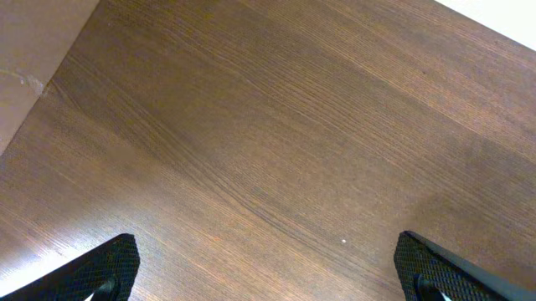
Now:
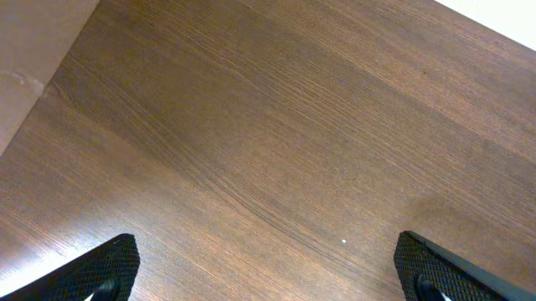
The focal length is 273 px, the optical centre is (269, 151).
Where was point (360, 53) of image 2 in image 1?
[360, 53]
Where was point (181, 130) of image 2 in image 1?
[181, 129]
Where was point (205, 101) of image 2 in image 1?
[205, 101]
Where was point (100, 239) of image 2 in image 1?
[100, 239]
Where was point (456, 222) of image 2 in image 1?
[456, 222]
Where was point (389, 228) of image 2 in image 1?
[389, 228]
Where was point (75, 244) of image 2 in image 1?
[75, 244]
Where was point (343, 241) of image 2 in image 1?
[343, 241]
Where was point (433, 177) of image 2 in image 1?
[433, 177]
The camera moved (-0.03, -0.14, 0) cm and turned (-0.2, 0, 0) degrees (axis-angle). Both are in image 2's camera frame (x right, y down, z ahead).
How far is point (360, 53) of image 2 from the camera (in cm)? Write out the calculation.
Match in image 1: (360, 53)
Lens distortion: small
With the camera's turn undone = (360, 53) rotated by (0.2, 0, 0) degrees = (360, 52)
Disparity in y = 52 − 53 = -1 px, too small to triangulate
Depth by eye ≈ 41.1 cm
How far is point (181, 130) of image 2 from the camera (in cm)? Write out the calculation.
Match in image 1: (181, 129)
Lens distortion: small
With the camera's turn undone = (181, 129) rotated by (0.2, 0, 0) degrees = (181, 128)
Disparity in y = 128 − 130 = -2 px, too small to triangulate
Depth by eye ≈ 41.7 cm
